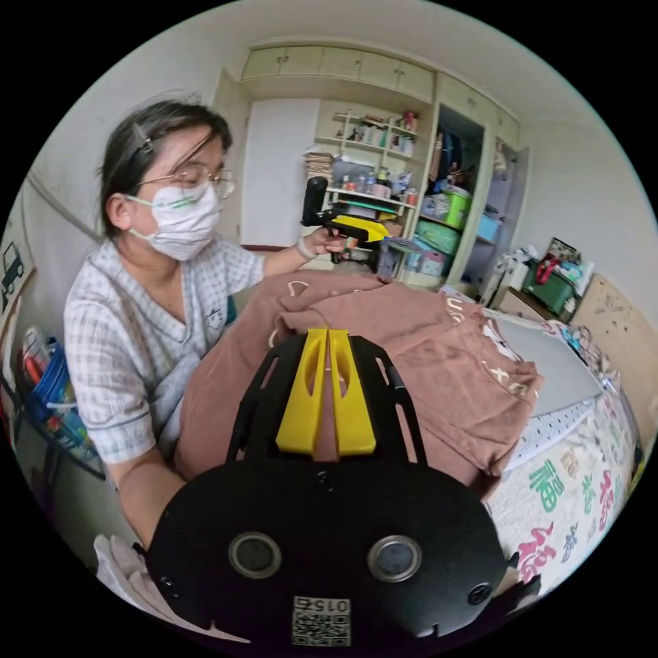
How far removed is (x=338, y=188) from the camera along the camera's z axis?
184.8cm

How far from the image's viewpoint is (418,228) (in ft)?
6.632

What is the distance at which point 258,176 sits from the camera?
6.566ft

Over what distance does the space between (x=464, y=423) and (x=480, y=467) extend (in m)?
0.071

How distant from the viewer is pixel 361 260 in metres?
2.695

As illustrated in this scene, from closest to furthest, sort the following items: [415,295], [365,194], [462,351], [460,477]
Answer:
[460,477] → [462,351] → [415,295] → [365,194]

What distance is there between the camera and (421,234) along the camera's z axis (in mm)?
2025

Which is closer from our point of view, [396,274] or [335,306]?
[335,306]

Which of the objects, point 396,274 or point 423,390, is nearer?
point 423,390

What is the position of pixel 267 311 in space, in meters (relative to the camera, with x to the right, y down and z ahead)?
(-0.128, -0.045, 0.389)

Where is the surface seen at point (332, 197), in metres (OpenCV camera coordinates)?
(0.037, -1.521, 1.868)

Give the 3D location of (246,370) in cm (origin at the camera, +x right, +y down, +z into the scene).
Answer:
(-12.1, 5.4, 26.6)

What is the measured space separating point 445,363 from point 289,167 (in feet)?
9.351

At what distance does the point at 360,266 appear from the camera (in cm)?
253.0

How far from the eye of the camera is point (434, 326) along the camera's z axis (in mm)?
426

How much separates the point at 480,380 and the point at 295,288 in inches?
18.15

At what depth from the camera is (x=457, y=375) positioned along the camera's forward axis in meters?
0.310

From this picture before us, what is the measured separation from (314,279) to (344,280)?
0.082 m

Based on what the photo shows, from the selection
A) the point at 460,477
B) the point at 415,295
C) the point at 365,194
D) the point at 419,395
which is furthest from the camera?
the point at 365,194

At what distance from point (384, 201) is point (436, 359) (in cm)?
226.1

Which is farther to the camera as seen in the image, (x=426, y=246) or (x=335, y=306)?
(x=426, y=246)

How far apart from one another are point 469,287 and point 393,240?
1.465 metres

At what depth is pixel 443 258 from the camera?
7.148ft
